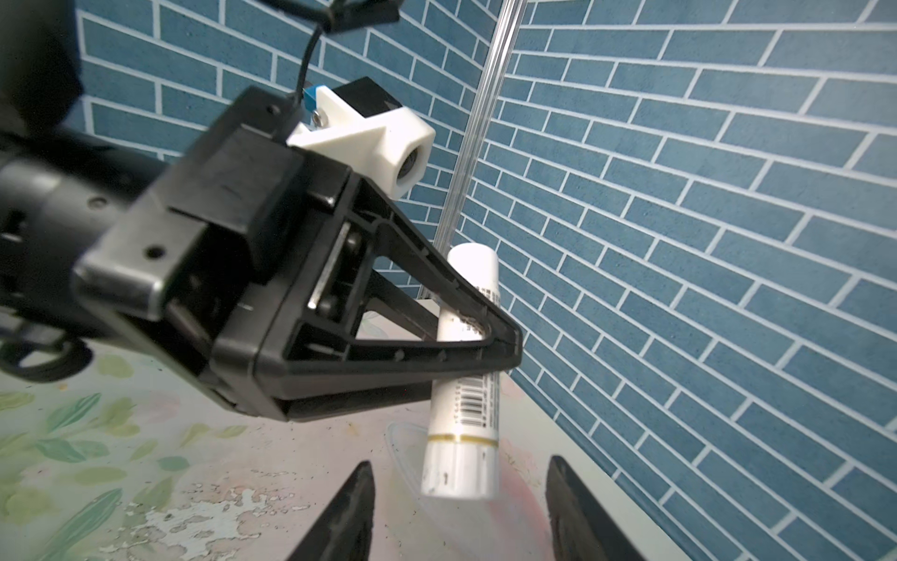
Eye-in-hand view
> Move the end effector until it points at the white glue stick @ (461, 388) — how far in each direction, sideways and vertical (mm)? Use signs: + is right and down.
3, -13
> Would the gripper still be short of the white glue stick @ (461, 388) after advancing 40 mm in the direction it points?
No.
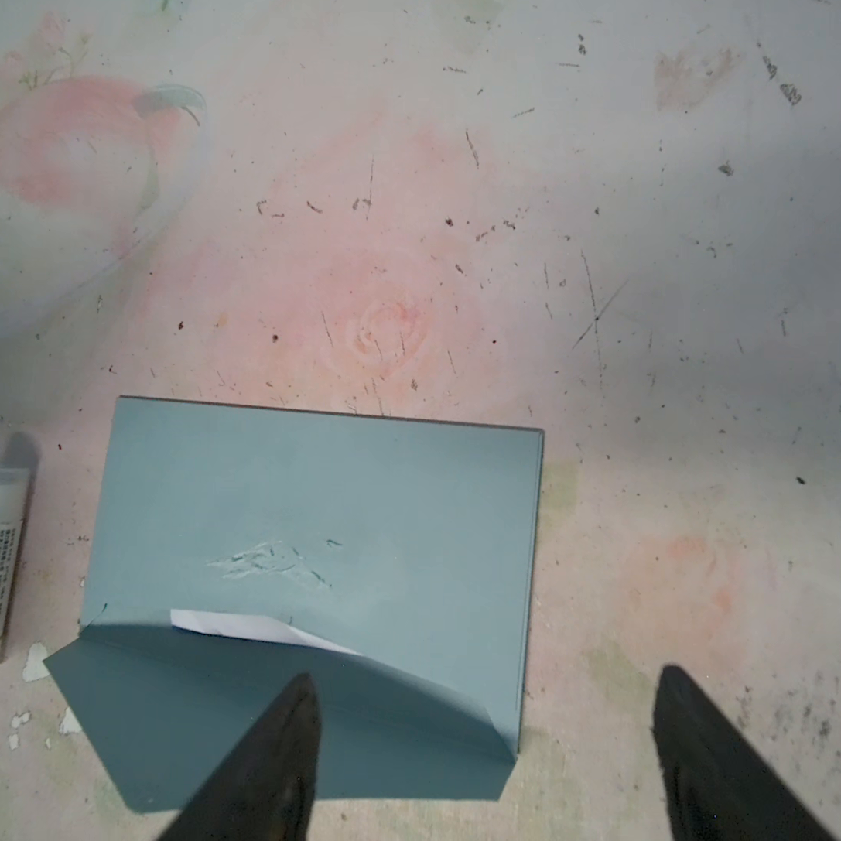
> Would the gripper still be short of the letter @ (247, 625) after advancing 72 mm in the direction it points?
Yes.
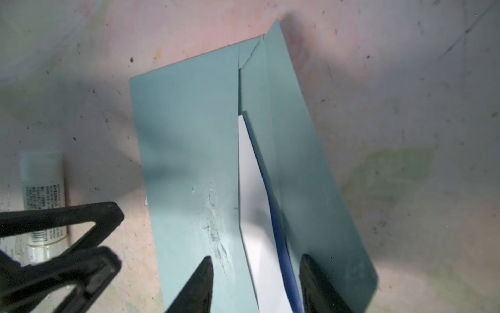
> Would the gripper still be short of the letter @ (251, 190) after advancing 18 mm in the direction it points?
Yes.
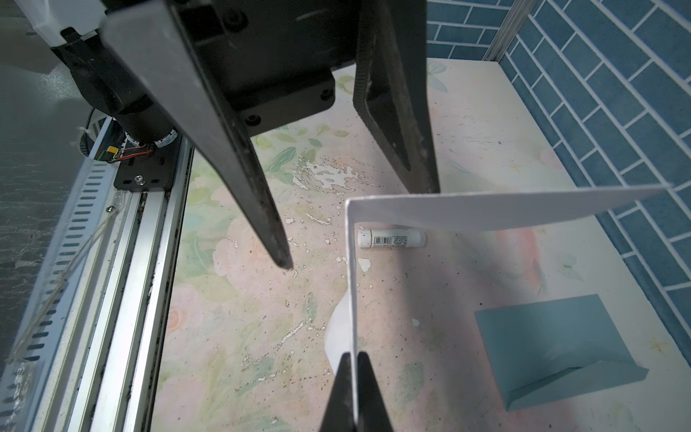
> Would the gripper still be short of the white glue stick @ (392, 238) after advancing 100 mm in the direction it points?
Yes.
